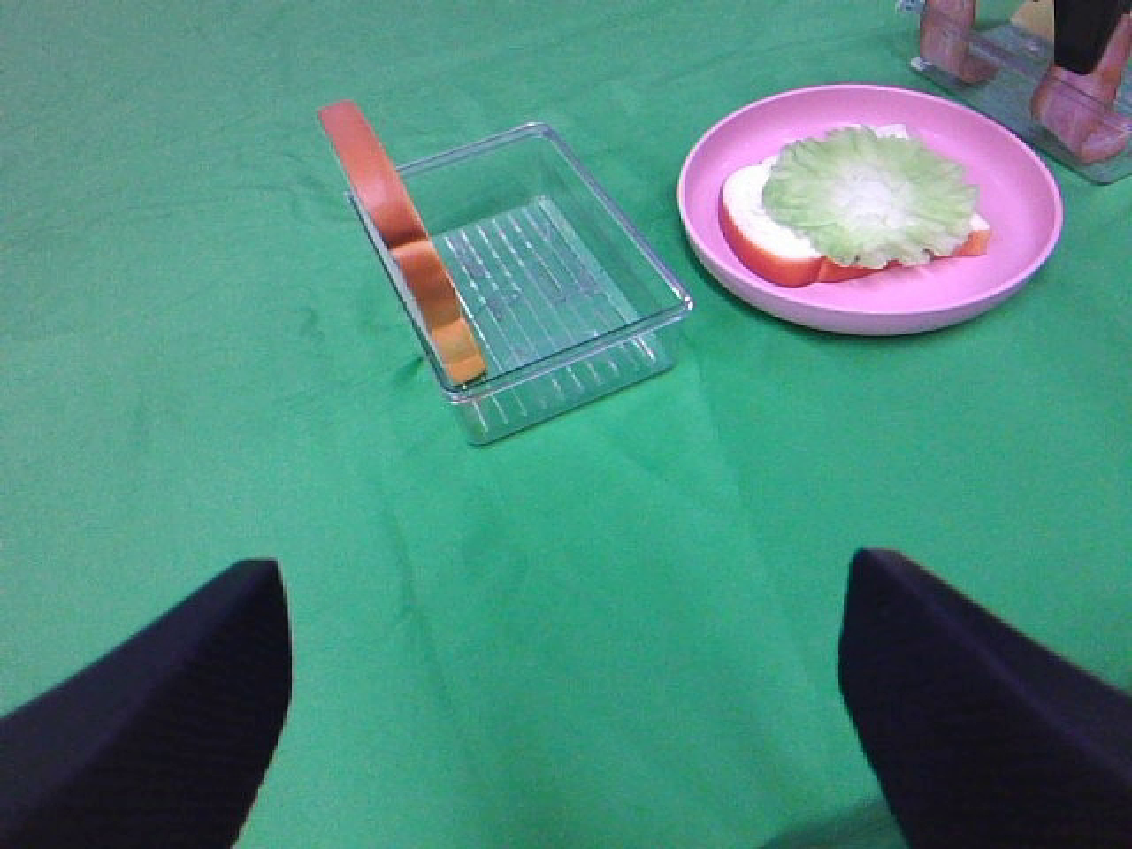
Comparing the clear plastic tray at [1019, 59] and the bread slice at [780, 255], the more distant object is the clear plastic tray.
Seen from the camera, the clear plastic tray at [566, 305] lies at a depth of 51 centimeters.
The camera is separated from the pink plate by 51 centimeters.
